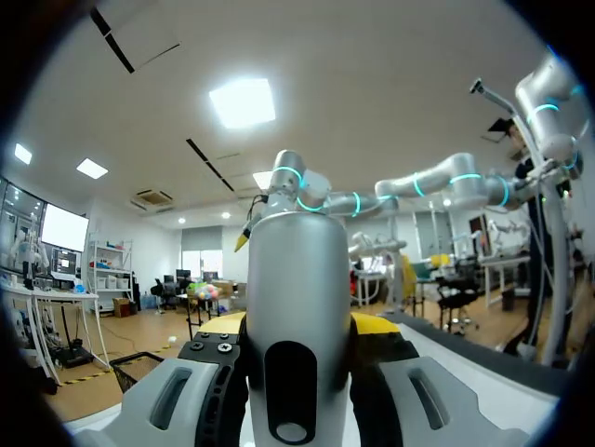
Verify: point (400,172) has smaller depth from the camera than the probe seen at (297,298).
no

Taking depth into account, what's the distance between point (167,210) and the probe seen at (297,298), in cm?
approximately 520.6 cm

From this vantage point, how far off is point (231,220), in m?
approximately 5.151 m

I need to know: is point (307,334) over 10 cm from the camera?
no

